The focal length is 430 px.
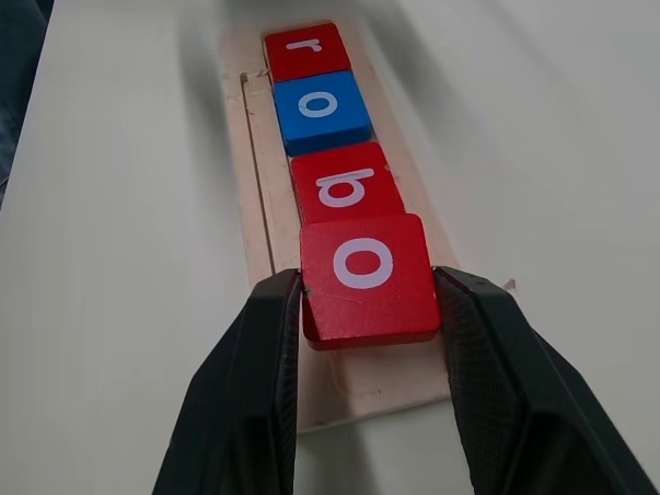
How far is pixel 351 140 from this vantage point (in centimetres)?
15.3

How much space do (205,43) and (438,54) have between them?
0.114 meters

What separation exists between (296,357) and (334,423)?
0.038 metres

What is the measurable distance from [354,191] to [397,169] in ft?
0.096

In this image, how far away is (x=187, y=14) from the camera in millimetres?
227

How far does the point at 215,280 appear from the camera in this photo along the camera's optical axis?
0.143 meters

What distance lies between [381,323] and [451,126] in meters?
0.107

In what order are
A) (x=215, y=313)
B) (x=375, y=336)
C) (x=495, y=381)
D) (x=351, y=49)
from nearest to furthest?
(x=495, y=381) < (x=375, y=336) < (x=215, y=313) < (x=351, y=49)

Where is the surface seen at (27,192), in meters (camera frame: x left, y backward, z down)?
(0.124, -0.174, -0.023)

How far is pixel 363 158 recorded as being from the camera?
0.145 metres

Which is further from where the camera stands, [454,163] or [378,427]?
[454,163]

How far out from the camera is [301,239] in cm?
10.8

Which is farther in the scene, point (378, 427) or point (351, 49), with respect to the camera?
point (351, 49)

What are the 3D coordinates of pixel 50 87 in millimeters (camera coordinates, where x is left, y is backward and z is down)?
(137, -206, -79)

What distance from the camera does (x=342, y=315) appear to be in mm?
96

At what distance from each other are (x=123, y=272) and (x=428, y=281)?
106 mm

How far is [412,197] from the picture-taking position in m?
0.151

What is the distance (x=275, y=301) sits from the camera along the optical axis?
7.8 centimetres

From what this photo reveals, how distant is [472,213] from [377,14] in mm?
124

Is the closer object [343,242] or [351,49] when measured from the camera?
[343,242]

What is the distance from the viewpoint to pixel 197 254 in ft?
0.487

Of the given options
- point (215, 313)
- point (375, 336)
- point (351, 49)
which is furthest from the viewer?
point (351, 49)

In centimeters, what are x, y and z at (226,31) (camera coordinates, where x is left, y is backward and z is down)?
(5.3, -21.7, -11.0)
